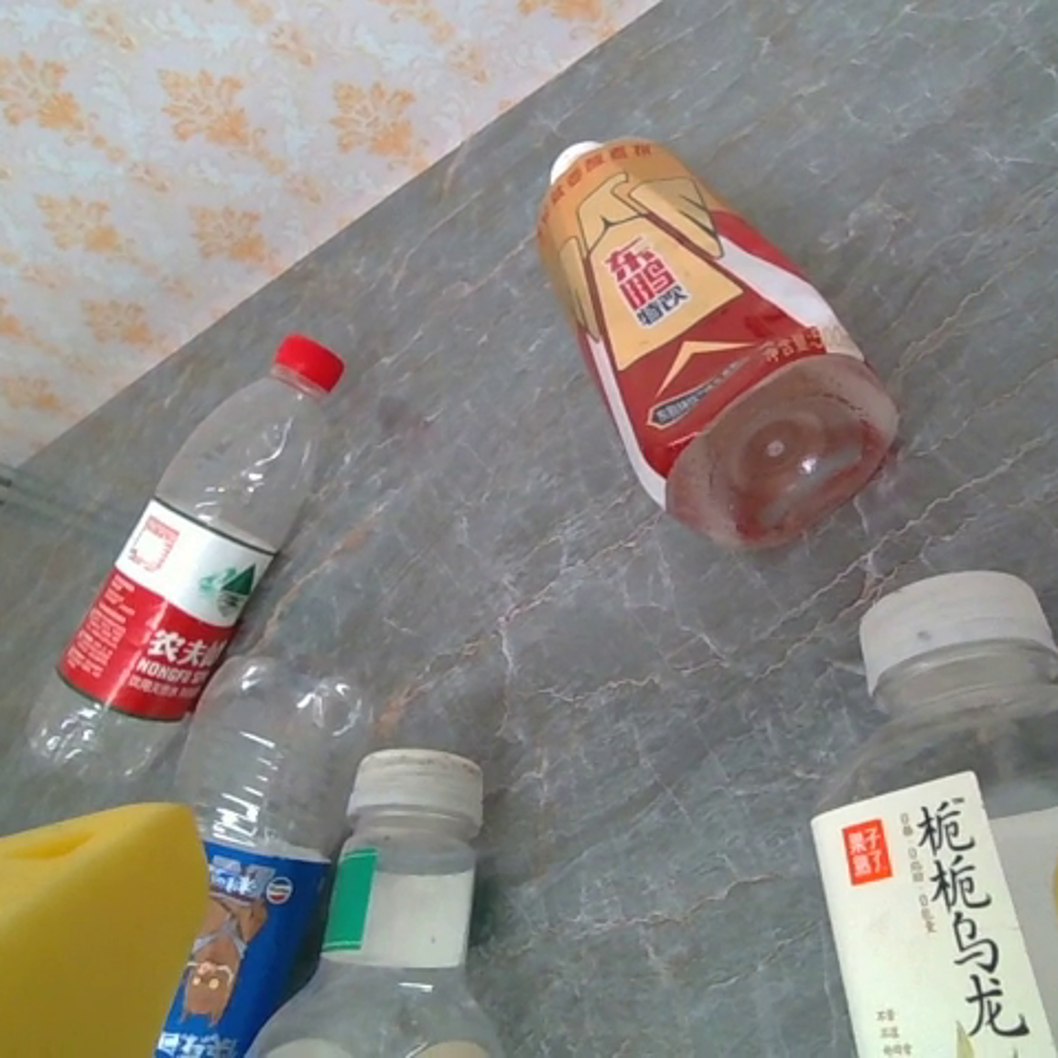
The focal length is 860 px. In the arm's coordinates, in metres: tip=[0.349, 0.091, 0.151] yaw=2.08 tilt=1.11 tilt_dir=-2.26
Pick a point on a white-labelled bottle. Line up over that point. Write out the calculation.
White-labelled bottle: at (142, 655)
Where the gripper would land: (916, 917)
Offset right in the picture ~ -0.328 m
Offset up in the picture ~ 0.126 m
Picture right, in the arm's axes = (cos(yaw), sin(yaw)) = (cos(2.08), sin(2.08)) = (-0.487, 0.873)
Picture up, in the arm's axes = (-sin(yaw), cos(yaw)) = (-0.873, -0.487)
Move = offset right * picture right + offset up * picture up = -0.328 * (-0.487, 0.873) + 0.126 * (-0.873, -0.487) = (0.050, -0.348) m
Target = tip + move = (0.349, 0.091) + (0.050, -0.348) = (0.399, -0.257) m
Length of the move = sqrt(0.050**2 + (-0.348)**2) = 0.352 m
Already lined up (within 0.02 m)? 0.352 >= 0.02, so no
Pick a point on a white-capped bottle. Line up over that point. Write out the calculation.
White-capped bottle: at (940, 827)
Where the gripper would land: (916, 917)
Offset right in the picture ~ 0.007 m
Offset up in the picture ~ 0.014 m
Picture right, in the arm's axes = (cos(yaw), sin(yaw)) = (cos(2.08), sin(2.08)) = (-0.487, 0.873)
Picture up, in the arm's axes = (-sin(yaw), cos(yaw)) = (-0.873, -0.487)
Move = offset right * picture right + offset up * picture up = 0.007 * (-0.487, 0.873) + 0.014 * (-0.873, -0.487) = (-0.016, -0.001) m
Target = tip + move = (0.349, 0.091) + (-0.016, -0.001) = (0.333, 0.090) m
Length of the move = sqrt((-0.016)**2 + (-0.001)**2) = 0.016 m
Already lined up (within 0.02 m)? 0.016 < 0.02, so yes
